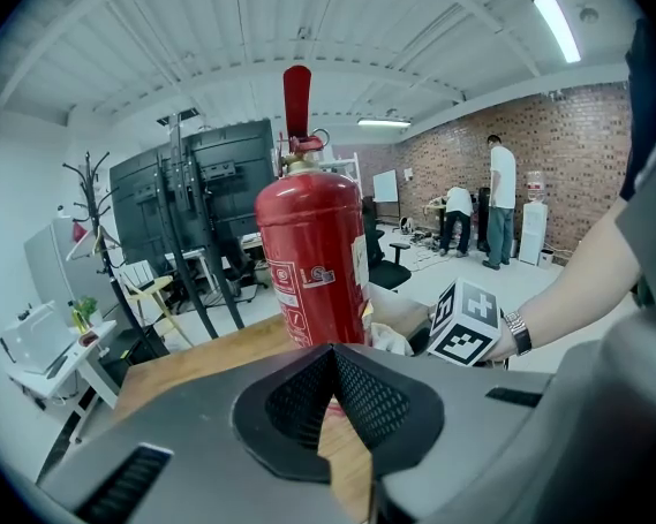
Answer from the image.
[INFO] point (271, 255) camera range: 7.3 inches.
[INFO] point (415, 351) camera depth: 10.8 inches.
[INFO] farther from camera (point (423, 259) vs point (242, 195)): Point (423, 259).
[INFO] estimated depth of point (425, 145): 126.9 inches.
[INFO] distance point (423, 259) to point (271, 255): 116.5 inches.
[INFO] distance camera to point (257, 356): 17.5 inches.
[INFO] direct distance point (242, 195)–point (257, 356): 34.6 inches.
